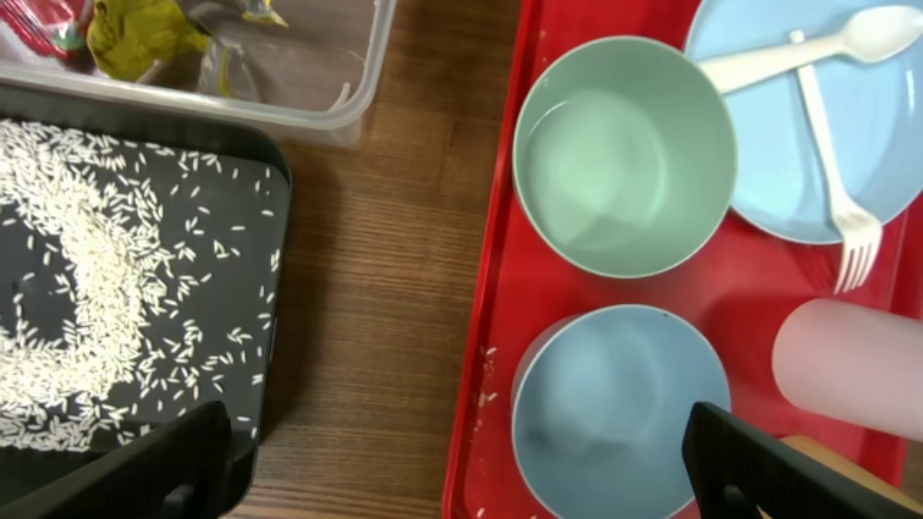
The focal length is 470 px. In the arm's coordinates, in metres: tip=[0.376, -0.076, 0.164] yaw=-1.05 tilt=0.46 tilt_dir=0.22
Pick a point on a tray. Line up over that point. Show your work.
Tray: at (736, 289)
Going straight down, the gripper lands at: (416, 315)
Error right in the image: about 0.201 m
Error up in the image: about 0.014 m
Image right, in the arm's axes = (cos(yaw), sin(yaw)) = (cos(-1.05), sin(-1.05)) = (0.498, -0.867)
Image up, in the arm's axes = (-sin(yaw), cos(yaw)) = (0.867, 0.498)
Move = error right * image right + error up * image up = 0.201 * (0.498, -0.867) + 0.014 * (0.867, 0.498) = (0.112, -0.167) m
Target = tip + move = (0.376, -0.076) + (0.112, -0.167) = (0.488, -0.243) m
Length of the move = sqrt(0.112^2 + (-0.167)^2) = 0.201 m
Lined up before the move (within 0.02 m)? 0.201 >= 0.02, so no
